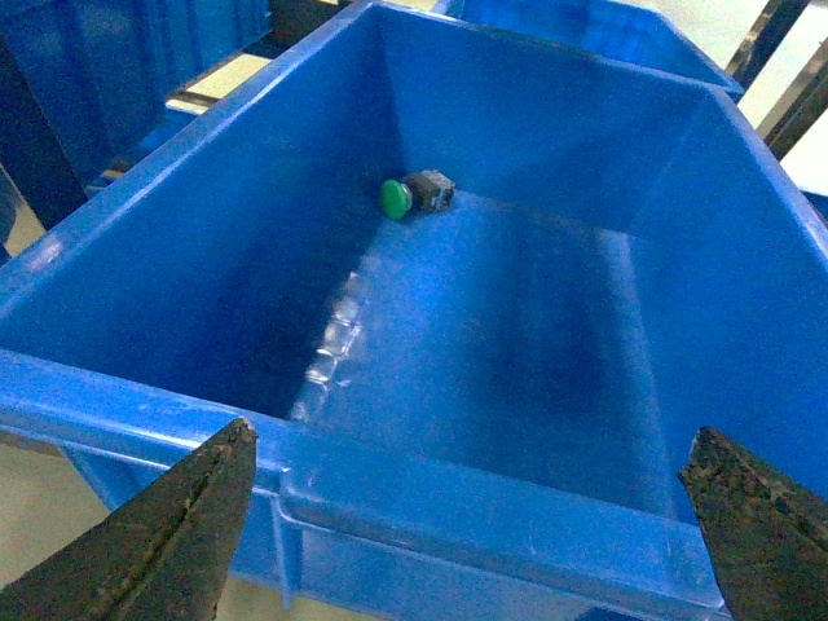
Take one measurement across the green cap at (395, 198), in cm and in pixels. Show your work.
Real size ~ 3.7 cm
Opposite edges: (395, 181), (395, 219)
Size in the image = 219 - 181 = 38 px
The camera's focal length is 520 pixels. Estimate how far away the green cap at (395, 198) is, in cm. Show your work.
Depth = focal length * real size / size in the image = 520 * 3.7 / 38 = 50.6 cm
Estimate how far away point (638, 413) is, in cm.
40.7
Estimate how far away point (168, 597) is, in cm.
7.0
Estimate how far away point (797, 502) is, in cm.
7.5
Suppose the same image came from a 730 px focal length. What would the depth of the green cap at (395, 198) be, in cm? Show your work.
Depth = focal length * real size / size in the image = 730 * 3.7 / 38 = 71.1 cm
